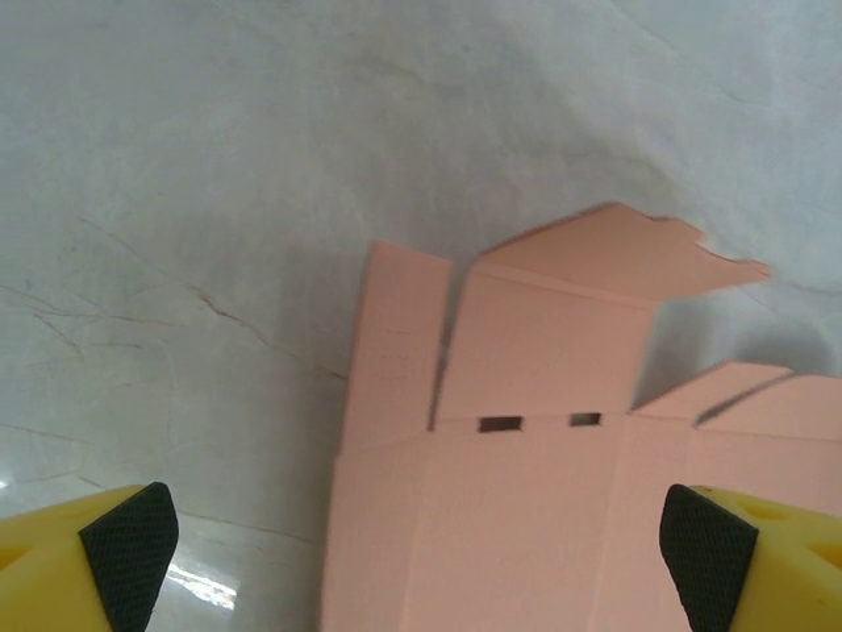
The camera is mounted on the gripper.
Quick one: lateral offset from the jaws to the paper box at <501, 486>? Tell me briefly. Answer: About 2.9 centimeters right.
How far ahead along the tool axis is the paper box from the TCP? Tell me briefly. Answer: Around 6.1 centimeters to go.
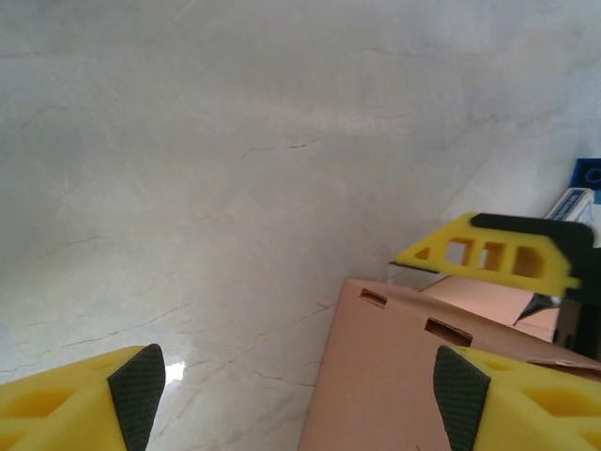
Quick one: lateral offset from the jaws to the box at <372, 403>? Tell me briefly. Answer: About 3.0 centimeters right.
How far ahead along the tool axis is the box at <372, 403> from the TCP? Tell me briefly. Answer: Around 3.3 centimeters to go.
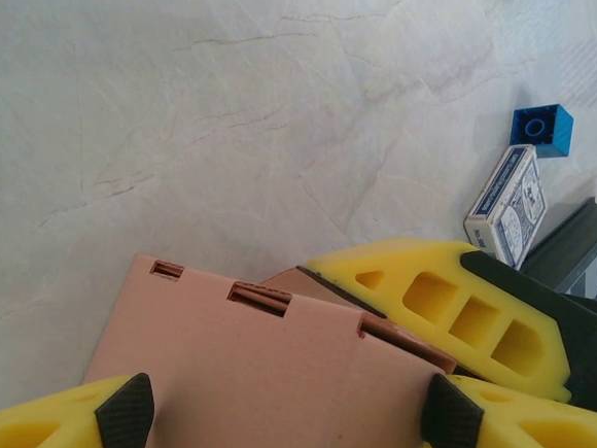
Quick one: lateral offset from the jaws to the blue block? Tell me briefly. Answer: About 20.2 centimeters right.
How far ahead along the tool axis is the box at <503, 219> from the TCP? Tell me briefly. Answer: Around 19.8 centimeters to go.
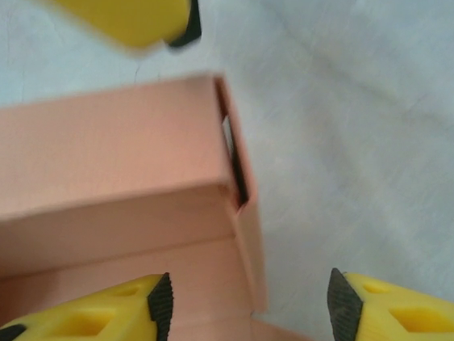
Quick one: lateral offset from the jaws to the box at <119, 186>? Tell me briefly. Answer: About 2.8 centimeters left.
